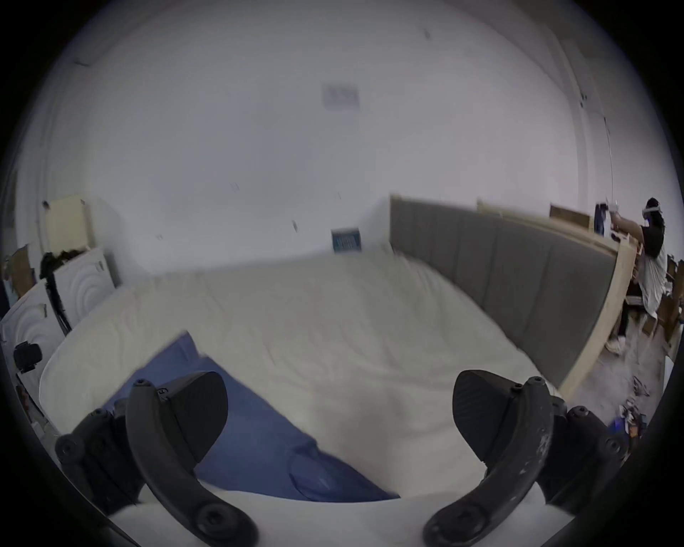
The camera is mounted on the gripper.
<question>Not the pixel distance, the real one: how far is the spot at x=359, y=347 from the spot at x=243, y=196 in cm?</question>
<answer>My estimate is 106.8 cm.</answer>
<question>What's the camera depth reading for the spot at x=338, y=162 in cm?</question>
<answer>109.2 cm from the camera.</answer>
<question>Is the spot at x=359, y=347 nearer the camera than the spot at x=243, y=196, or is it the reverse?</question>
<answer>The spot at x=359, y=347 is nearer the lens.</answer>
